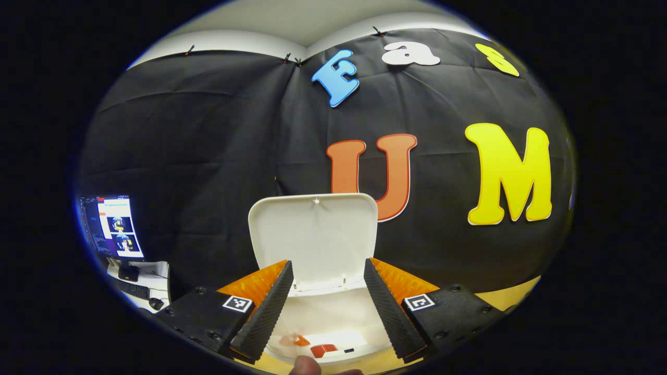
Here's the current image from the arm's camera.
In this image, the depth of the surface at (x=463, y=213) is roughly 33.9 cm.
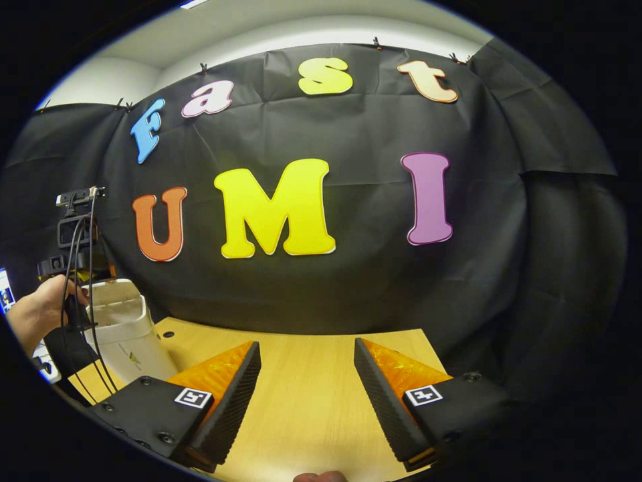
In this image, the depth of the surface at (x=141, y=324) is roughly 32.0 cm.
